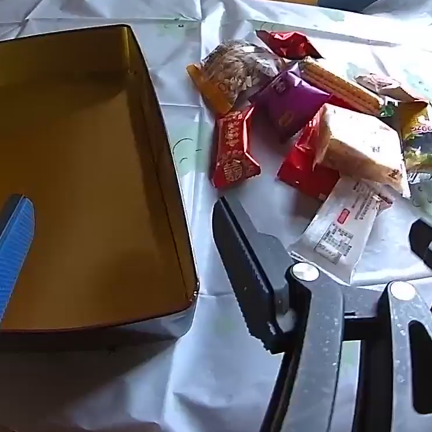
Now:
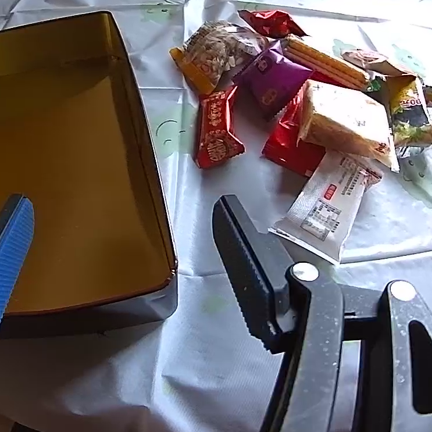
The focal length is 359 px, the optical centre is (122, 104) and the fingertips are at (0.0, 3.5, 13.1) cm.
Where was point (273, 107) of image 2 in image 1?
[289, 130]
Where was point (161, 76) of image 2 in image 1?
[178, 93]
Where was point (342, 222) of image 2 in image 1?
[354, 246]
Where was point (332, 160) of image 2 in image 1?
[346, 184]
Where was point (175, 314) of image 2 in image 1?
[189, 334]
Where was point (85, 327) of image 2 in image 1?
[96, 343]
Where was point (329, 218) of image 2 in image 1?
[342, 242]
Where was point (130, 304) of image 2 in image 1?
[146, 324]
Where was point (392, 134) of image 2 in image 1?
[403, 160]
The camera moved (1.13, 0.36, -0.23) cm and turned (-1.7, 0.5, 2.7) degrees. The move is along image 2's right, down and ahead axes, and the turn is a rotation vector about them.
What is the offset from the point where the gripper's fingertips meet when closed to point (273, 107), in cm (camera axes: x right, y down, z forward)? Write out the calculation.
In image 1: (289, 130)
Lens distortion: too large to triangulate
Estimated depth ≈ 26.6 cm
Right of the camera ≈ 12.0 cm
Down from the camera ≈ 0.3 cm
From the fingertips = (right, down, depth) − fingertips = (12.0, 0.3, 26.6) − (0.0, 3.5, 13.1) = (12.0, -3.2, 13.5) cm
Would closing now pinch that exact spot? no
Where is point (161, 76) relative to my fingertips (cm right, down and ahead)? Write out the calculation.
In image 1: (178, 93)
Lens distortion: small
With the camera's turn undone = (178, 93) rotated by (1.7, -0.5, -2.7) degrees = (174, 80)
Disparity in x = 174 − 161 = 13 px
Pixels from centre = 174 − 122 = 52 px
Depth = (focal length × move right − pixels from centre × move ahead) / disparity = (359 × 1.13 − 52 × (-0.23)) / 13 = (405.67 − (-11.96)) / 13 = 417.63 / 13 = 32.1 cm
Right of the camera = (x − centre x) × depth / focal length = (161 − 122) × 32.1 / 359 = 3.5 cm
Down from the camera = (y − centre y) × depth / focal length = (76 − 104) × 32.1 / 359 = -2.5 cm
From the fingertips = (right, down, depth) − fingertips = (3.5, -2.5, 32.1) − (0.0, 3.5, 13.1) = (3.5, -6.0, 19.0) cm
Would closing now pinch that exact spot? no
